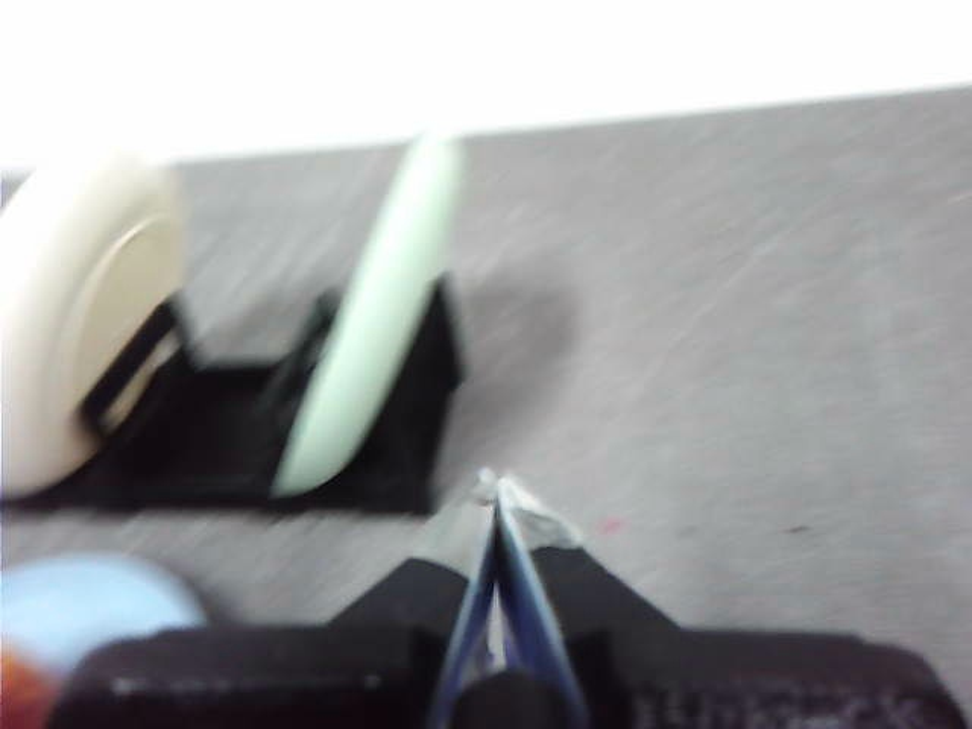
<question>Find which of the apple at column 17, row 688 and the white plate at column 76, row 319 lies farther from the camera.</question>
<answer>The white plate.</answer>
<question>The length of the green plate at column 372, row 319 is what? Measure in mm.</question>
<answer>175 millimeters.</answer>
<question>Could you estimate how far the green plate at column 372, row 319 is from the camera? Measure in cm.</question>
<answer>26.3 centimeters.</answer>
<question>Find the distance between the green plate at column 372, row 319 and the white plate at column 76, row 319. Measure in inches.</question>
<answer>6.3 inches.</answer>
